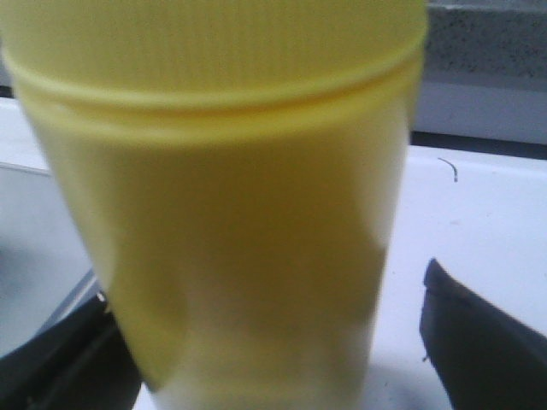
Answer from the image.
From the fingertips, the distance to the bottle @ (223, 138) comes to sixty-one millimetres.
